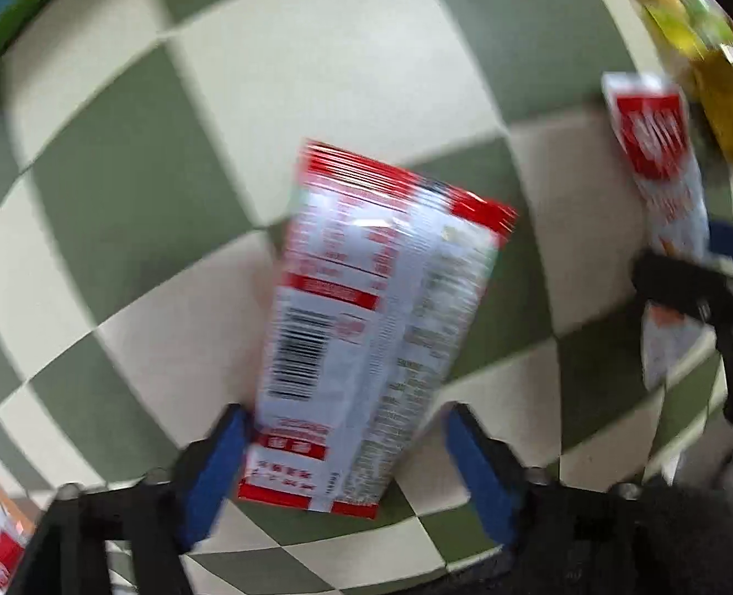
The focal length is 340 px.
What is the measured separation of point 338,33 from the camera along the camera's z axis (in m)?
0.081

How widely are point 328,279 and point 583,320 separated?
0.339ft

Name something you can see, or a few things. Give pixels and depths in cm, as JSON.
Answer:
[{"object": "checkered table", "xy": [122, 207], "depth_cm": 9.3}]

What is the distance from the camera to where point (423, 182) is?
0.313 feet

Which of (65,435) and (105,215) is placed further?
(65,435)

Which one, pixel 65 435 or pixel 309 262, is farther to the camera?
pixel 65 435

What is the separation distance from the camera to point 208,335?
0.111m

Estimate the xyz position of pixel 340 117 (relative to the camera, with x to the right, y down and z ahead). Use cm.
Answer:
(-0.7, -5.4, 9.1)

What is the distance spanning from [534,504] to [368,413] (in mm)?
71

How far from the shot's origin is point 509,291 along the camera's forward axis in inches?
4.43

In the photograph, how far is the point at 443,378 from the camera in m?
0.121

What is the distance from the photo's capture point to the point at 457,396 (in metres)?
0.126

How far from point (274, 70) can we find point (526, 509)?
0.451 feet

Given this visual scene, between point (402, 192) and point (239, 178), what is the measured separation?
0.050m

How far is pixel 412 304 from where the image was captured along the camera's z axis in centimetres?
10.8

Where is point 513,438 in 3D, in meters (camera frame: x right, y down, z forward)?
(0.069, 0.064, 0.137)

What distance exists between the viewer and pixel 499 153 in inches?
3.82
